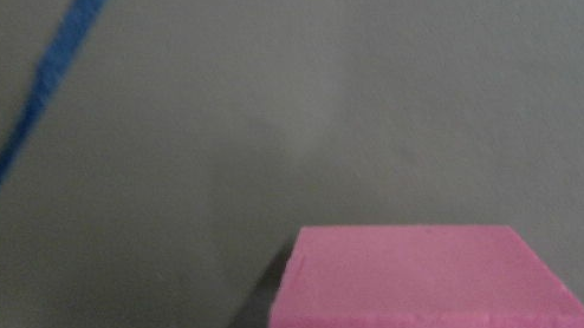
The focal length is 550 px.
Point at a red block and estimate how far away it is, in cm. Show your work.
Pixel: (430, 304)
Endpoints: (273, 299), (577, 299)
Size in the image = 577 - 273 = 304 px
Real size ≈ 6.6 cm
Distance = focal length × real size / size in the image = 550 × 6.6 / 304 = 11.9 cm
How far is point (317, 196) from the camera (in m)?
0.194
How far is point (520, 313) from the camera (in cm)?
11.1
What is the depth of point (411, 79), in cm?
19.4
